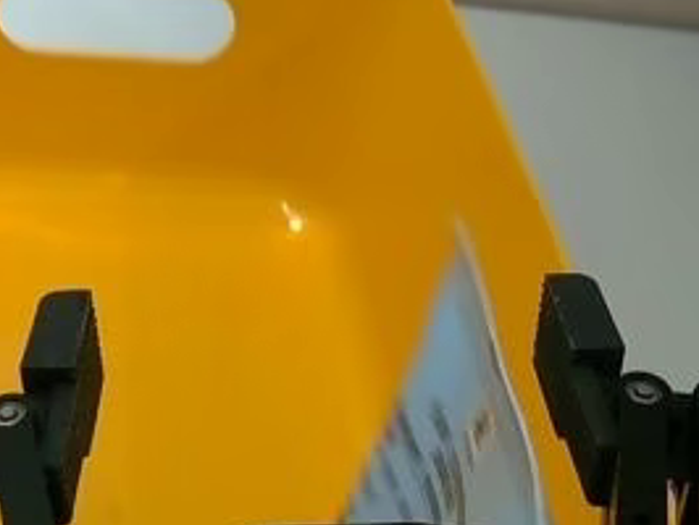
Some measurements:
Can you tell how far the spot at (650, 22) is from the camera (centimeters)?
Maybe 50.7cm.
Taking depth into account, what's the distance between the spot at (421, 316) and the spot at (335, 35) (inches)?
Straight line: 3.7in.
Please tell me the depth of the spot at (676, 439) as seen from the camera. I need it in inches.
Maybe 6.0in.
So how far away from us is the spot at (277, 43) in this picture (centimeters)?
Somewhere near 33.0cm.
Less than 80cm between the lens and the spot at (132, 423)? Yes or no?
yes
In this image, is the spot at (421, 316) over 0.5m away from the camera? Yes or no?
no
